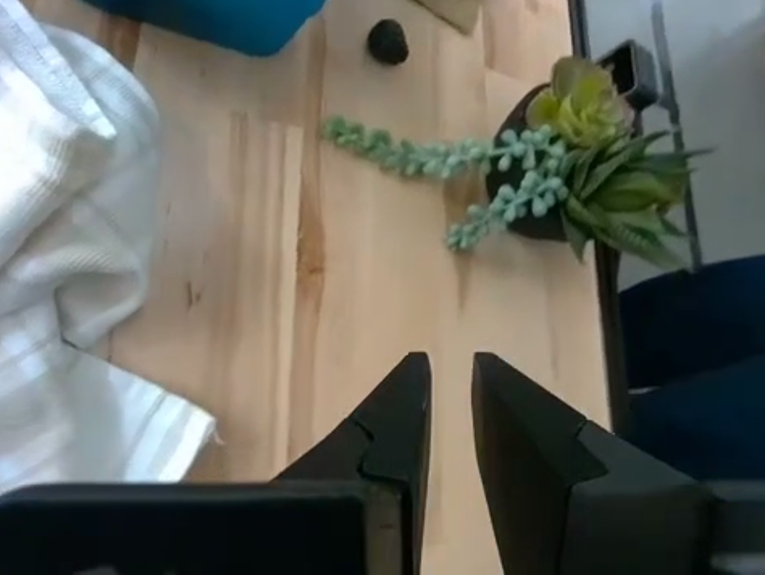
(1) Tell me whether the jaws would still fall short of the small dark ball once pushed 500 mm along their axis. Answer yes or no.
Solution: no
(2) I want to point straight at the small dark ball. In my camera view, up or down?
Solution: up
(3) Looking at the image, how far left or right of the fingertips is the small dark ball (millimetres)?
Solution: 26 mm to the left
